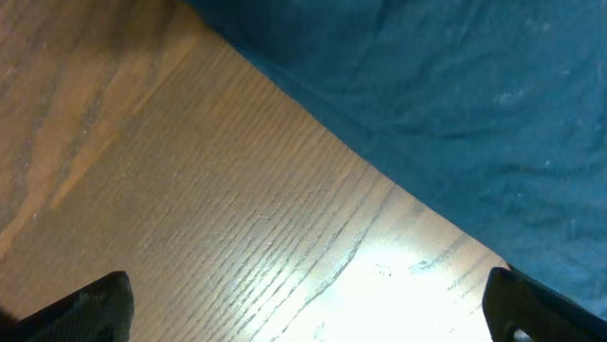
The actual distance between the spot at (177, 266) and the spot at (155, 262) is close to 1.4 centimetres.
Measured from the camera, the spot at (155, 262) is 22.5 centimetres away.
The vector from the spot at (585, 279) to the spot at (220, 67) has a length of 28.1 centimetres.
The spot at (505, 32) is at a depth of 20.4 centimetres.
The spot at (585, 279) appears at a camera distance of 24.4 centimetres.
